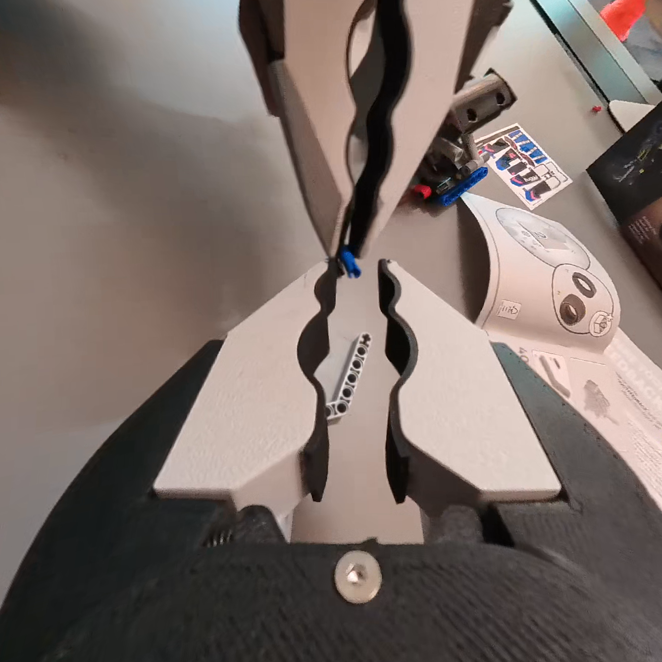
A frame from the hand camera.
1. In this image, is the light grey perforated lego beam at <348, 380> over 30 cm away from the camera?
no
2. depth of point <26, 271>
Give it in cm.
18 cm
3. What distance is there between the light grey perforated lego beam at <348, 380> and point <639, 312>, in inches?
10 in
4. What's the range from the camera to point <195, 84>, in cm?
26 cm
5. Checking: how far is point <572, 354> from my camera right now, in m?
0.26 m
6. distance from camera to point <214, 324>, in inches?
8 in
